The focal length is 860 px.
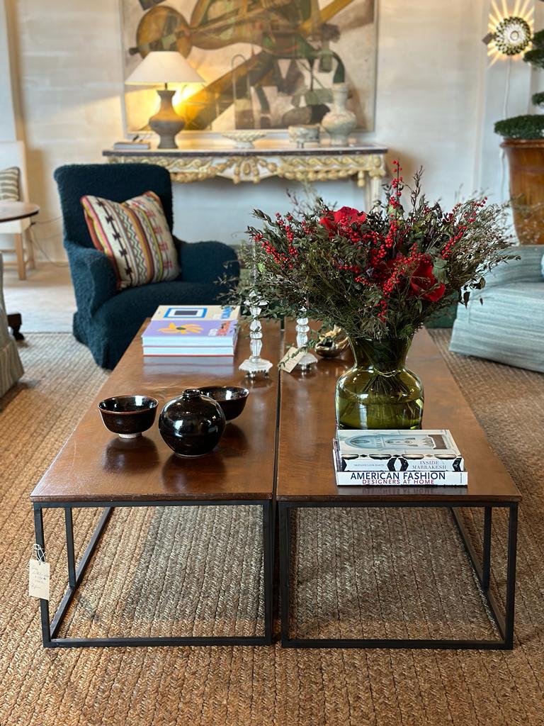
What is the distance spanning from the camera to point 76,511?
2648mm

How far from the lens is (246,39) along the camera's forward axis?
19.0 ft

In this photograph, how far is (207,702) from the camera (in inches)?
70.6

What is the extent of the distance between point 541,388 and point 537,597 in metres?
1.68

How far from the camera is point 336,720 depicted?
1740 mm

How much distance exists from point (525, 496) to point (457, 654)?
88 centimetres

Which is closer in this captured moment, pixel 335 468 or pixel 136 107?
pixel 335 468

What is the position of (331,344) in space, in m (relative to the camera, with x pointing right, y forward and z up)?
(0.19, 2.81, 0.06)

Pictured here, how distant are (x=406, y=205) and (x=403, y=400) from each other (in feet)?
14.4

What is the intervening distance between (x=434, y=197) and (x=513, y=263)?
225cm

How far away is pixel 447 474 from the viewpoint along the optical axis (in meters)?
1.87

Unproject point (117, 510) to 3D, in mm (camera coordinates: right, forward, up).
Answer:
(-477, 2668, -457)

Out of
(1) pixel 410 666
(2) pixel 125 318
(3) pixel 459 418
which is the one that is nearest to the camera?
(1) pixel 410 666

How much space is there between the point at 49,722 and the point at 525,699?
0.98m

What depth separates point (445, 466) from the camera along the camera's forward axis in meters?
1.87

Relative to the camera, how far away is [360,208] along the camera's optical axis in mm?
6250

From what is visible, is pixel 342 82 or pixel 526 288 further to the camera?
pixel 342 82

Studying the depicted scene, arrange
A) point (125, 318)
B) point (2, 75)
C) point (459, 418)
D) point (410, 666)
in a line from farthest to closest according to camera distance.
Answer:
point (2, 75) > point (125, 318) > point (459, 418) > point (410, 666)

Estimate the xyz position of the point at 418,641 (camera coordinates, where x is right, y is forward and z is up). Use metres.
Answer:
(0.33, 1.96, -0.63)

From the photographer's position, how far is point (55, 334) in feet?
15.3

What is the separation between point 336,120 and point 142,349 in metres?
3.14

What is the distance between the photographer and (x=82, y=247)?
4086 millimetres

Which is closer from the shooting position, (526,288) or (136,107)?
(526,288)
